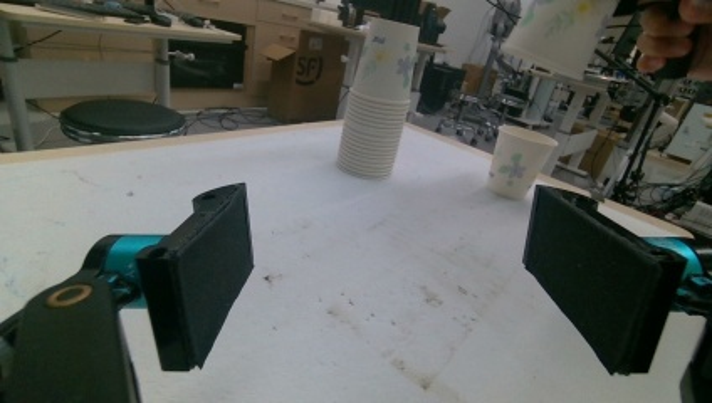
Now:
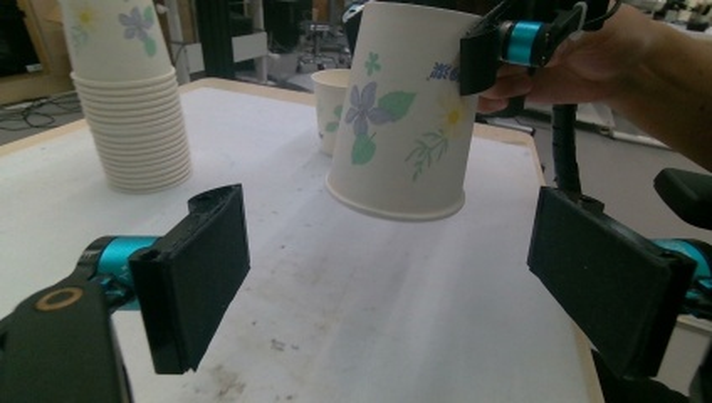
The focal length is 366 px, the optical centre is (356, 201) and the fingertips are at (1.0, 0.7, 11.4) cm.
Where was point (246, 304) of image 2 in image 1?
[438, 261]
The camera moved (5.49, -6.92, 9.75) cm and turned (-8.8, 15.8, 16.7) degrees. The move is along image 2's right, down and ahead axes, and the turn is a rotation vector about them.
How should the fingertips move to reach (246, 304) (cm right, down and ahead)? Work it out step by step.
In image 1: (438, 261)
Lens distortion: small
With the camera's turn undone = (438, 261) rotated by (8.8, -15.8, -16.7) degrees = (342, 193)
Disparity in y = 193 - 304 = -111 px
Pixels from centre = 193 - 201 = -8 px
Depth = (focal length * move down - pixels from centre * move ahead) / disparity = (366 * (-6.92) - (-8) * 9.75) / (-111) = (-2532.72 - (-78)) / (-111) = -2454.72 / (-111) = 22.1 cm
Right of the camera = (x - centre x) * depth / focal length = (246 - 356) * 22.1 / 366 = -6.6 cm
Down from the camera = (y - centre y) * depth / focal length = (304 - 201) * 22.1 / 366 = 6.2 cm
Offset = (right, down, depth) - fingertips = (-6.6, 6.2, 22.1) - (1.0, 0.7, 11.4) = (-7.6, 5.5, 10.7) cm
If I closed now, would that point be between the fingertips? no
